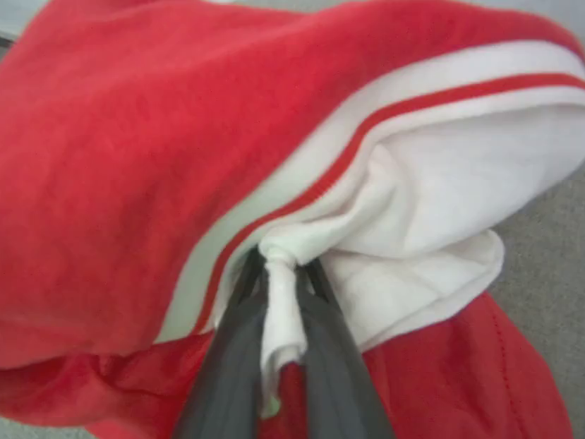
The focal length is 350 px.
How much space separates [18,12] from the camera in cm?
71.9

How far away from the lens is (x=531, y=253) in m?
0.158

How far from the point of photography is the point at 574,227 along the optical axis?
161mm

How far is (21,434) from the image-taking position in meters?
0.168

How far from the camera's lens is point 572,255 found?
0.155m

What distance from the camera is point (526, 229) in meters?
0.163

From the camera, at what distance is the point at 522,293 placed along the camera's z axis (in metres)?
0.150
